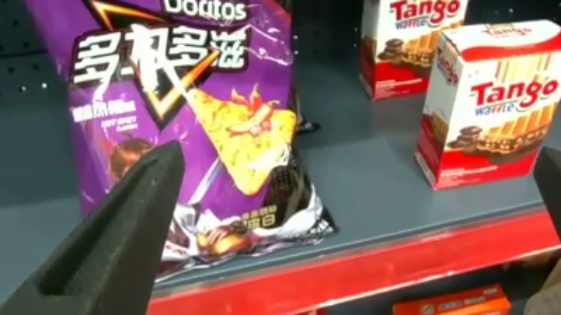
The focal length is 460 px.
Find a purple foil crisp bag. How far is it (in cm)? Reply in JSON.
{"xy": [169, 34], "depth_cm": 30.9}
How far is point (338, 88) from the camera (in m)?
0.542
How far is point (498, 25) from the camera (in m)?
0.361
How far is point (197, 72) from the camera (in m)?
0.315
